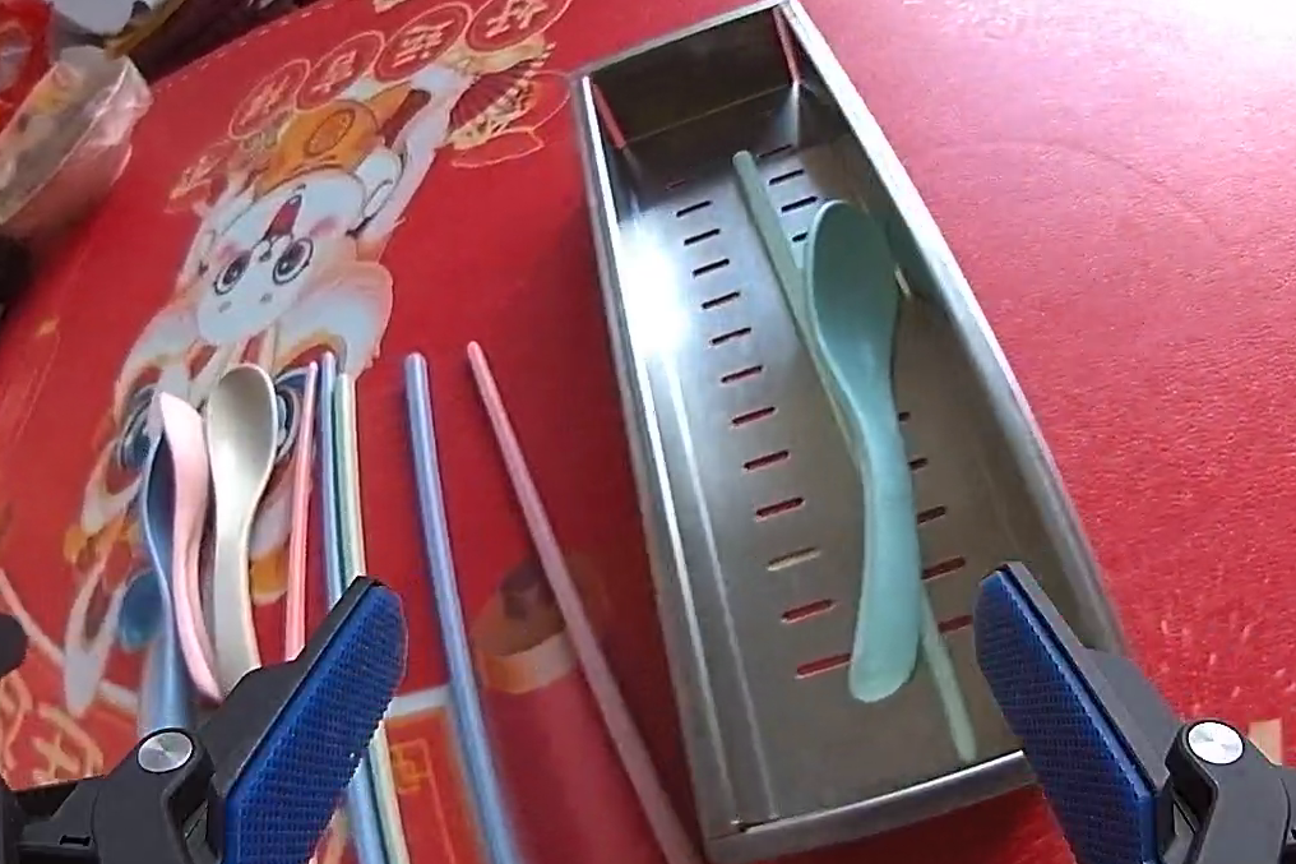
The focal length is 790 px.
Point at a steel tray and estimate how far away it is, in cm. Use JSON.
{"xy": [644, 350], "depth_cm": 22.6}
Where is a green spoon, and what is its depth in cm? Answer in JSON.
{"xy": [868, 401], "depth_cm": 21.2}
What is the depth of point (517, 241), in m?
0.318
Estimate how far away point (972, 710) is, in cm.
17.6
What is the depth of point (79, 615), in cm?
29.4
